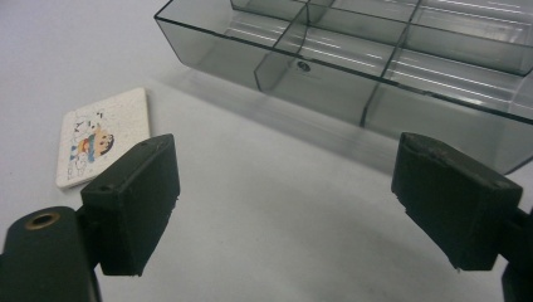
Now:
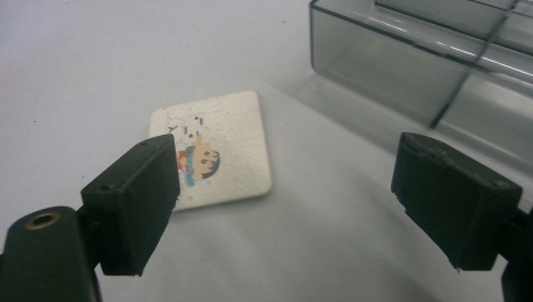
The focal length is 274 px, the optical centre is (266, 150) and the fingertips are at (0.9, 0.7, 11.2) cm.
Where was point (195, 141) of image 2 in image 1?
[96, 130]
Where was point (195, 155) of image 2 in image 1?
[95, 140]
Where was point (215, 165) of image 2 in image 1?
[110, 144]
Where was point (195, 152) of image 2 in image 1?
[95, 138]
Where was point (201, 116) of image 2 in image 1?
[101, 111]
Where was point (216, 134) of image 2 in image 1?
[112, 122]
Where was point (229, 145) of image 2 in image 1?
[121, 128]
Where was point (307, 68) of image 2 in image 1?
[180, 64]
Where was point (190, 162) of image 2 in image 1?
[92, 145]
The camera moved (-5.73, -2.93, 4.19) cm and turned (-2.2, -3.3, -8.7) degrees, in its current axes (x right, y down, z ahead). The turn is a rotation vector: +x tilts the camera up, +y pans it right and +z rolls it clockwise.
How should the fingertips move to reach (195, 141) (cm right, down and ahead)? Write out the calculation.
Same point in image 1: (96, 130)
Lens distortion: small
Corrected for the turn = (96, 130) rotated by (2.2, 3.3, 8.7) degrees = (122, 97)
Parallax in x = 122 − 195 = -73 px
Pixels from centre = 122 − 266 = -144 px
Depth = (focal length × move right − pixels from centre × move ahead) ÷ parallax = (274 × (-5.73) − (-144) × 4.19) ÷ (-73) = (-1570.02 − (-603.36)) ÷ (-73) = -966.66 ÷ (-73) = 13.2 cm
Right of the camera = (x − centre x) × depth ÷ focal length = (195 − 266) × 13.2 ÷ 274 = -3.4 cm
Down from the camera = (y − centre y) × depth ÷ focal length = (141 − 150) × 13.2 ÷ 274 = -0.4 cm
From the fingertips = (right, down, depth) − fingertips = (-3.4, -0.4, 13.2) − (0.9, 0.7, 11.2) = (-4.3, -1.1, 2.0) cm
Would closing now pinch that exact spot? no
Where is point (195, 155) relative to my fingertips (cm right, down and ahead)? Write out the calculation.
Same point in image 1: (95, 140)
Lens distortion: small
Corrected for the turn = (95, 140) rotated by (2.2, 3.3, 8.7) degrees = (120, 106)
Parallax in x = 120 − 195 = -75 px
Pixels from centre = 120 − 266 = -146 px
Depth = (focal length × move right − pixels from centre × move ahead) ÷ parallax = (274 × (-5.73) − (-146) × 4.19) ÷ (-75) = (-1570.02 − (-611.74)) ÷ (-75) = -958.28 ÷ (-75) = 12.8 cm
Right of the camera = (x − centre x) × depth ÷ focal length = (195 − 266) × 12.8 ÷ 274 = -3.3 cm
Down from the camera = (y − centre y) × depth ÷ focal length = (155 − 150) × 12.8 ÷ 274 = 0.2 cm
From the fingertips = (right, down, depth) − fingertips = (-3.3, 0.2, 12.8) − (0.9, 0.7, 11.2) = (-4.2, -0.5, 1.6) cm
Would closing now pinch that exact spot? no
